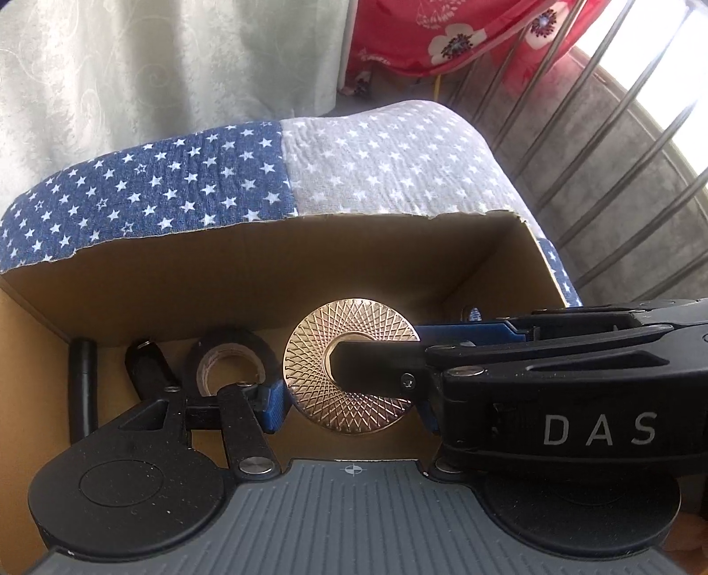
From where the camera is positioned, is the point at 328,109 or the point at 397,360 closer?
the point at 397,360

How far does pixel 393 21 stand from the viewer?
0.86m

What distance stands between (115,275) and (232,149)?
0.708 ft

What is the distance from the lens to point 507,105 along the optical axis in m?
0.96

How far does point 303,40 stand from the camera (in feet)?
2.35

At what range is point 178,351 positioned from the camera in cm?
20.7

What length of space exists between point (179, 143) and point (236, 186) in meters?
0.10

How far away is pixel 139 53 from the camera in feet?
1.48

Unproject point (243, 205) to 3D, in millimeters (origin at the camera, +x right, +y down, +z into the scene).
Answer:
(-97, -76, 273)

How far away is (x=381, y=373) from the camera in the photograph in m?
0.10

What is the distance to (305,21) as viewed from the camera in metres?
0.66

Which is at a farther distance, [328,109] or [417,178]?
[328,109]

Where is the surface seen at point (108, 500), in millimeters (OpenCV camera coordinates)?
(-47, 40, 40)

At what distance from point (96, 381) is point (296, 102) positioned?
997mm

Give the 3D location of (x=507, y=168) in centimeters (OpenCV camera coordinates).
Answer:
(56.1, -45.6, 106.7)

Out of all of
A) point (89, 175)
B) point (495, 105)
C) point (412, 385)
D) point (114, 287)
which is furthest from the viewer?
point (495, 105)

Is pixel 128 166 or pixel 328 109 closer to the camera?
pixel 128 166

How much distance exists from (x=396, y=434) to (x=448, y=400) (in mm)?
172

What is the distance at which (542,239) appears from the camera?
331 mm

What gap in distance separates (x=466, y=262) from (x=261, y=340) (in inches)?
5.59

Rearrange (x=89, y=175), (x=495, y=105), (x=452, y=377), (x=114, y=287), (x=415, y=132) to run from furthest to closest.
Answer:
(x=495, y=105) → (x=415, y=132) → (x=89, y=175) → (x=114, y=287) → (x=452, y=377)

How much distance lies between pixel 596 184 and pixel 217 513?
107.9 centimetres

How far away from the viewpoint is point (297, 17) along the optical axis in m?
0.64
